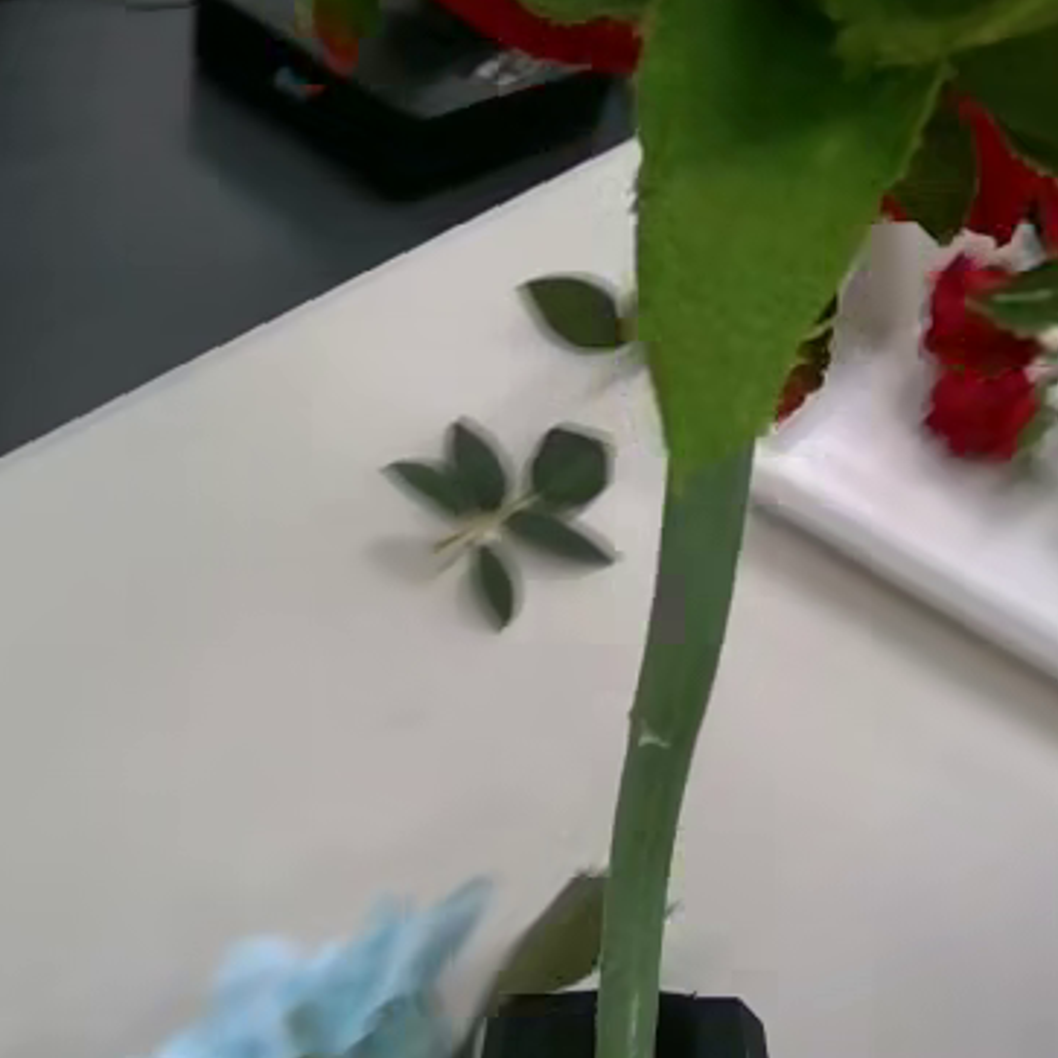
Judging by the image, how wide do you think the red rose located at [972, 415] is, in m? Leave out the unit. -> 0.065
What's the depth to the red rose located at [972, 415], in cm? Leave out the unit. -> 68.3
